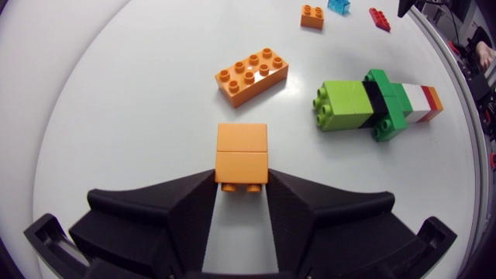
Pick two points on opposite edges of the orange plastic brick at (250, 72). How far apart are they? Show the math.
True size: about 3.5 cm
Endpoints: (243, 59), (262, 91)
Apparent size = sqrt((262 - 243)^2 + (91 - 59)^2) = 37 px
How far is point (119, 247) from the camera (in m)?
0.027
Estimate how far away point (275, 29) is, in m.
0.205
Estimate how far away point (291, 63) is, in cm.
17.6
